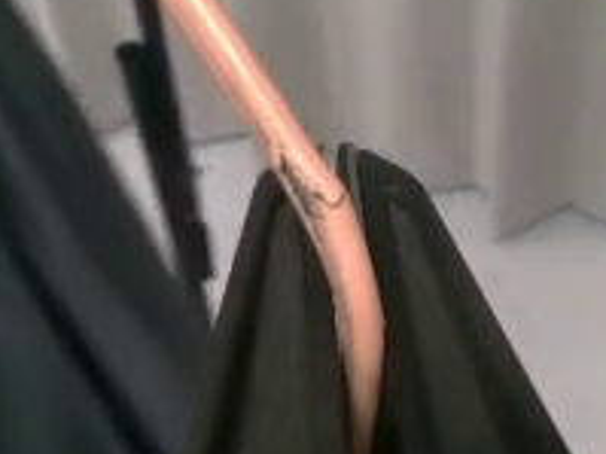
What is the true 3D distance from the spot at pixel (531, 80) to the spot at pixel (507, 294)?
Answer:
About 32.0 cm.
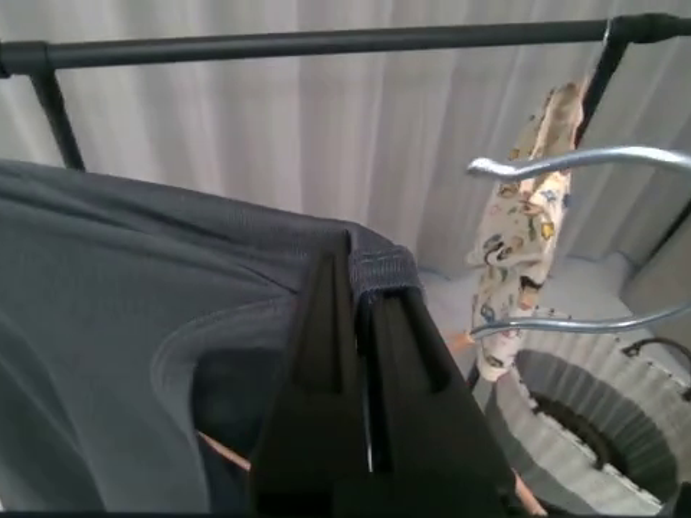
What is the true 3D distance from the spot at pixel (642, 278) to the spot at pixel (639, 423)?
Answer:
About 79.4 cm.
